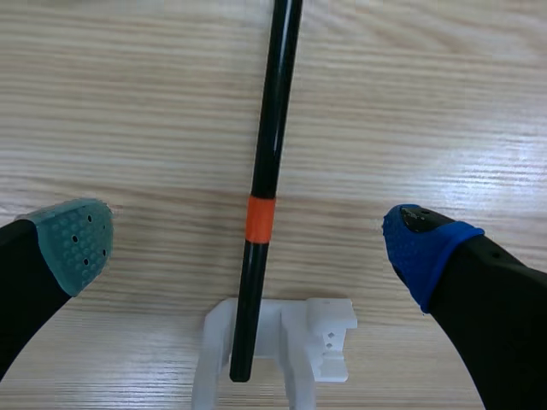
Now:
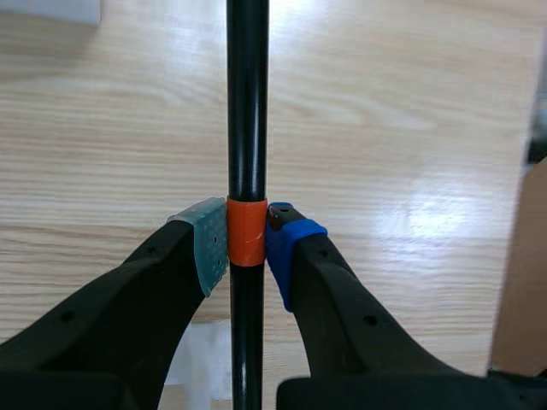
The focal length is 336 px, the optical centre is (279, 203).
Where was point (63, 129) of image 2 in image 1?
[141, 70]
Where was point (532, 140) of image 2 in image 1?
out of view
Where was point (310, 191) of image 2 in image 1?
[437, 154]
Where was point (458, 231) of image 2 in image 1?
out of view
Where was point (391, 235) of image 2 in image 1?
[531, 212]
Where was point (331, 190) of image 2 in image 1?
[463, 154]
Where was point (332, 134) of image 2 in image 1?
[478, 78]
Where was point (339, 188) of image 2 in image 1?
[475, 151]
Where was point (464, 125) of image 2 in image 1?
out of view
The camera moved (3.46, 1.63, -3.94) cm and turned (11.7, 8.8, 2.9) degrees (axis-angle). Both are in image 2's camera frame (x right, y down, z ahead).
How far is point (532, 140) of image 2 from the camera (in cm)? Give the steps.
Match in image 1: out of view, so can't triangulate
Estimated depth ≈ 26.8 cm
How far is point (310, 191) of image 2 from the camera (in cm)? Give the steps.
Match in image 1: (437, 154)
Lens distortion: small
Corrected for the turn = (437, 154) rotated by (-11.7, -8.8, -2.9) degrees = (376, 218)
Parallax in x = 376 - 310 = 66 px
Pixels from centre = 376 - 279 = 97 px
Depth = (focal length · move right - pixels from centre · move ahead) / parallax = (336 · 3.46 - 97 · (-3.94)) / 66 = (1162.56 - (-382.18)) / 66 = 1544.74 / 66 = 23.4 cm
